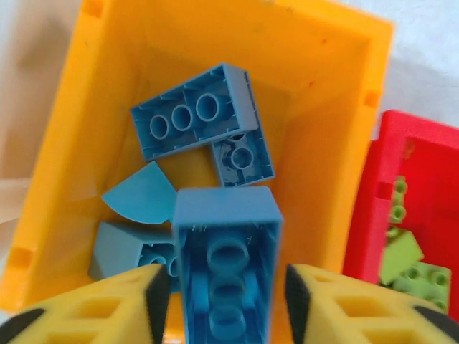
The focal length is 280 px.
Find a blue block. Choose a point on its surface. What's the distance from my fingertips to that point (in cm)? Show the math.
Where the fingertips would meet: at (227, 279), depth ≈ 9.3 cm
Blue block: at (206, 110), depth ≈ 13.5 cm
Ahead = object depth − fingertip depth = 13.5 − 9.3 = 4.2 cm
Right of the fingertips ≈ -1.0 cm
Down from the fingertips ≈ -6.5 cm
Total distance = √(ahead² + right² + down²) = √(4.2² + (-1.0)² + (-6.5)²) = 7.8 cm
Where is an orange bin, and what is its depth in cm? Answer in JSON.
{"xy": [313, 55], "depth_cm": 13.5}
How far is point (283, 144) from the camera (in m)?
0.18
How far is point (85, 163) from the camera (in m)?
0.11
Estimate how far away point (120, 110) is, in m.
0.14
